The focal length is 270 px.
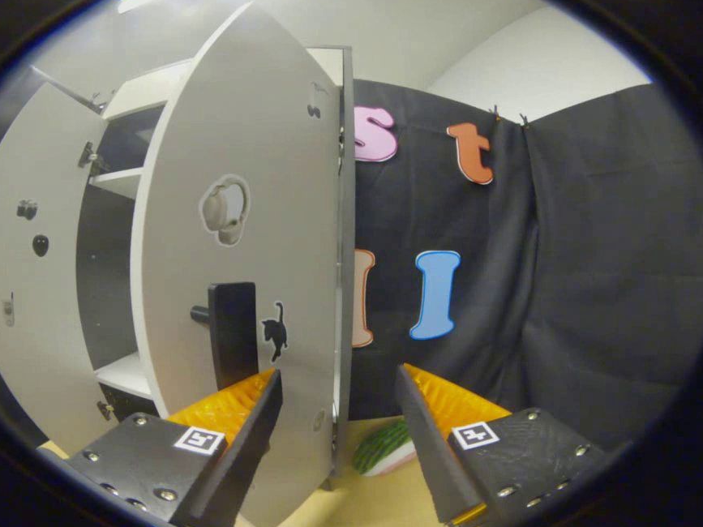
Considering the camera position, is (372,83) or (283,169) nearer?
(283,169)

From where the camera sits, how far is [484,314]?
0.789m

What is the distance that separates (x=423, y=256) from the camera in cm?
75.4

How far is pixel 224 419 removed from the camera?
0.266 ft

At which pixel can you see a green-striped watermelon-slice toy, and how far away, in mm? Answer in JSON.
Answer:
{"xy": [386, 449], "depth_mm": 484}

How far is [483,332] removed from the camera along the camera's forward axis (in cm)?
79.0

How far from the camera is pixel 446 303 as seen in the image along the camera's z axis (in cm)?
77.4

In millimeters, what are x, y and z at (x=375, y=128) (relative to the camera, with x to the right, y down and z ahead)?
(84, -482, 719)

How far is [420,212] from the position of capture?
75.0 cm

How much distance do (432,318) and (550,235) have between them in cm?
59.0

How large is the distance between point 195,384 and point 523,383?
109.0 cm

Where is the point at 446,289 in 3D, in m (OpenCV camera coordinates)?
(0.297, 0.093, 0.773)

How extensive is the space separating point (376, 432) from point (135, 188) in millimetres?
911

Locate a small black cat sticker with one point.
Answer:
(275,331)

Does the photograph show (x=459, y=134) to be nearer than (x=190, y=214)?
No

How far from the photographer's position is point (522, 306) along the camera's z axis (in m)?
0.803

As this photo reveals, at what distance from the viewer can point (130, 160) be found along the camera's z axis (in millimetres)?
395

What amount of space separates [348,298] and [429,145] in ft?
2.339

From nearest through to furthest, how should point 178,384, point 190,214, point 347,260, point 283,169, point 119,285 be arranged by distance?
point 178,384 < point 190,214 < point 283,169 < point 347,260 < point 119,285
